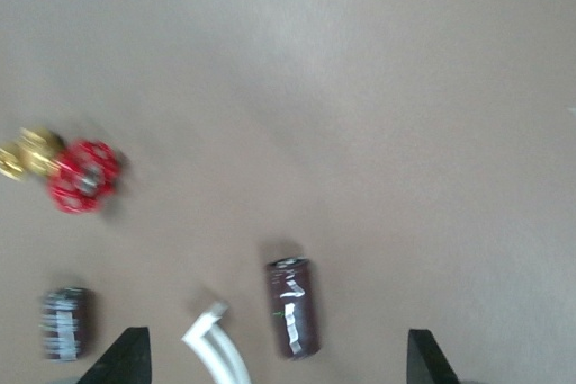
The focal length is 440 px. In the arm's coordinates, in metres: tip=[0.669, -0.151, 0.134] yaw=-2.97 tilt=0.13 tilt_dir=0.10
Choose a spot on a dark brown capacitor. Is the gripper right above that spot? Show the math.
Dark brown capacitor: at (288, 275)
Spot straight below the gripper: (316, 261)
Error right in the image ≈ -0.016 m
Error up in the image ≈ -0.003 m
Image right, in the arm's axes = (cos(yaw), sin(yaw)) = (cos(-2.97), sin(-2.97)) = (-0.985, -0.171)
Image up, in the arm's axes = (-sin(yaw), cos(yaw)) = (0.171, -0.985)
Move = error right × image right + error up × image up = -0.016 × (-0.985, -0.171) + (-0.003) × (0.171, -0.985) = (0.015, 0.006) m
Goal = tip + move = (0.669, -0.151) + (0.015, 0.006) = (0.684, -0.145) m
Length of the move = √(0.015² + 0.006²) = 0.016 m
Lined up (within 0.02 m)? 0.016 < 0.02, so yes
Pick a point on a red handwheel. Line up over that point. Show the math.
Red handwheel: at (89, 166)
Spot straight below the gripper: (316, 261)
Error right in the image ≈ -0.144 m
Error up in the image ≈ 0.069 m
Image right, in the arm's axes = (cos(yaw), sin(yaw)) = (cos(-2.97), sin(-2.97)) = (-0.985, -0.171)
Image up, in the arm's axes = (-sin(yaw), cos(yaw)) = (0.171, -0.985)
Move = error right × image right + error up × image up = -0.144 × (-0.985, -0.171) + 0.069 × (0.171, -0.985) = (0.154, -0.043) m
Goal = tip + move = (0.669, -0.151) + (0.154, -0.043) = (0.823, -0.194) m
Length of the move = √(0.154² + (-0.043)²) = 0.160 m
Lined up to begin with (within 0.02 m)? 0.160 ≥ 0.02, so no
